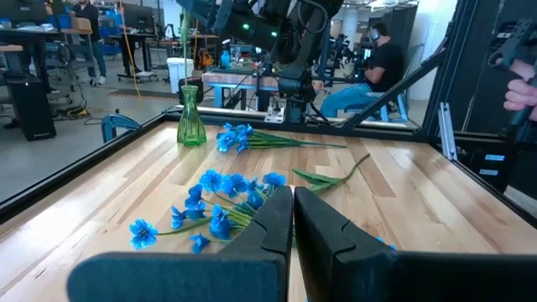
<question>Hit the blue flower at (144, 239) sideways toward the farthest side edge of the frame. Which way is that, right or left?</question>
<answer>Right</answer>
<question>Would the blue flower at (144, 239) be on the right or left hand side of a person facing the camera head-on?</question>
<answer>Right</answer>
